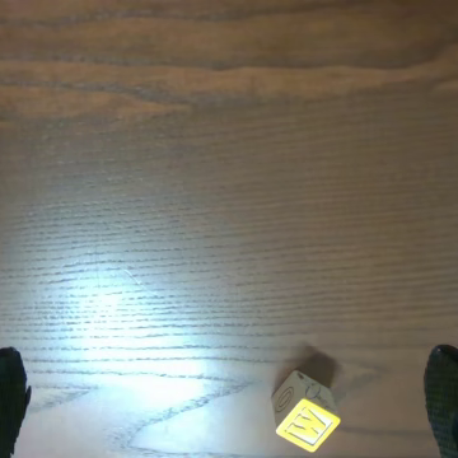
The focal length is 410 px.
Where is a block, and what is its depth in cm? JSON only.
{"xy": [307, 420], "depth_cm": 25.1}
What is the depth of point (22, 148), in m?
0.242
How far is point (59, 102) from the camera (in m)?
0.236
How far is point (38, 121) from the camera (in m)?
0.238
